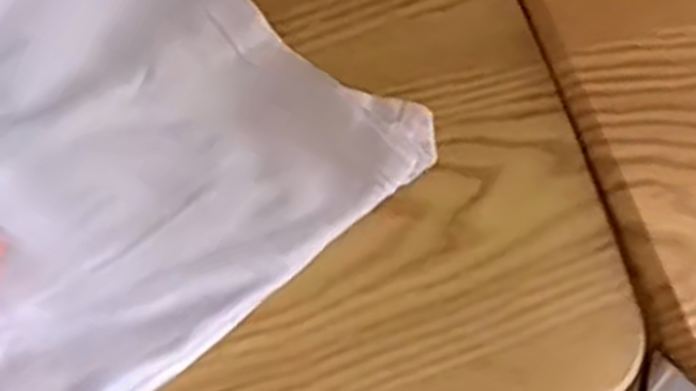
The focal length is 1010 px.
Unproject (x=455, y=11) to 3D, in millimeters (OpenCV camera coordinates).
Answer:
(51, -88, 492)

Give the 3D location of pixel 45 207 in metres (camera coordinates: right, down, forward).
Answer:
(-0.130, 0.006, 0.426)

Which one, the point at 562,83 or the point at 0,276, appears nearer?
the point at 0,276

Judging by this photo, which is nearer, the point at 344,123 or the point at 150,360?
the point at 150,360

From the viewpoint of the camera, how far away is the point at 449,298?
445 millimetres

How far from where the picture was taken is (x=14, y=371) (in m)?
0.399

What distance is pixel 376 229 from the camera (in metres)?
0.452

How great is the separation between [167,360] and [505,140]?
0.180 metres

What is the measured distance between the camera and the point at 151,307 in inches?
16.25

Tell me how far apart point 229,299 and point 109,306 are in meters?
0.049

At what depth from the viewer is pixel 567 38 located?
0.483 metres

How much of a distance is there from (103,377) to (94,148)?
10.6 cm

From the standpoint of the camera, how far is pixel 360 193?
434 millimetres

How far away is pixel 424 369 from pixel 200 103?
0.491ft

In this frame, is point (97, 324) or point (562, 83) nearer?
point (97, 324)

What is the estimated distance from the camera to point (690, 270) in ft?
1.457

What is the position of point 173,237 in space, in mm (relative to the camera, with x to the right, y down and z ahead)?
(-74, 18, 427)

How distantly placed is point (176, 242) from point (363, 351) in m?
0.090

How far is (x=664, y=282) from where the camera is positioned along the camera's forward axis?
445 mm

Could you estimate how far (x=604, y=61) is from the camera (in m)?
0.479

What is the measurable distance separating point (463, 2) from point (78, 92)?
190 mm
